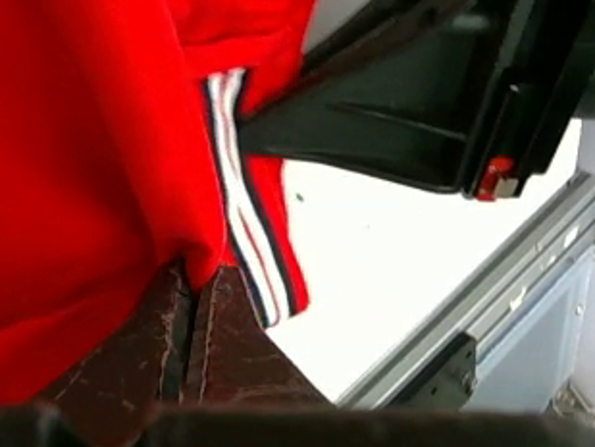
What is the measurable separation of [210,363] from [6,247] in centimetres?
8.4

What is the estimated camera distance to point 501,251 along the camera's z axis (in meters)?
0.545

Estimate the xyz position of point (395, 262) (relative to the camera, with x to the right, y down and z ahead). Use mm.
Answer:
(54, 22, 430)

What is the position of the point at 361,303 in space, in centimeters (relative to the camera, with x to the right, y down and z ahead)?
(3.4, 4.3, 42.0)

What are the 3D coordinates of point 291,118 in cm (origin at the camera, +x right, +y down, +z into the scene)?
(-0.2, -3.5, 25.3)

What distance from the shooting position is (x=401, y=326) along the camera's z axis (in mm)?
471

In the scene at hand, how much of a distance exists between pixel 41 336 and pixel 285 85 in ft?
0.422

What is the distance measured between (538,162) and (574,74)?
3.5 centimetres

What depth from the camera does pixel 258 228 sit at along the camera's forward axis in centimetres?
25.8

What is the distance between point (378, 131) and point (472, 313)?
1.020 feet

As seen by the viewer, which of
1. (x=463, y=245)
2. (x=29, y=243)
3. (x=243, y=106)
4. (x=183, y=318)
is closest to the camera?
(x=183, y=318)

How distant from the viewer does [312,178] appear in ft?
1.119

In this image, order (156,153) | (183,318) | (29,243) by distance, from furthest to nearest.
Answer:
1. (29,243)
2. (156,153)
3. (183,318)

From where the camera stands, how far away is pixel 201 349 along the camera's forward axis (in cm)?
9.9

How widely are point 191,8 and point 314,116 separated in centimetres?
8.2

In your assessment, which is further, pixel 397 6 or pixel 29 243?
pixel 397 6

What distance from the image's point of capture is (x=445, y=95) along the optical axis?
0.834ft

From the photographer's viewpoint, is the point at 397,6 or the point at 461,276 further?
the point at 461,276

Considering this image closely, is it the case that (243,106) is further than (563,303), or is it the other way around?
(563,303)

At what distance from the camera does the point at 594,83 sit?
0.807 ft

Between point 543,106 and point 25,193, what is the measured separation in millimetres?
165

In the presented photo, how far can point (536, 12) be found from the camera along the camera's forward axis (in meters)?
0.226

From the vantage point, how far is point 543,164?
25.9 centimetres
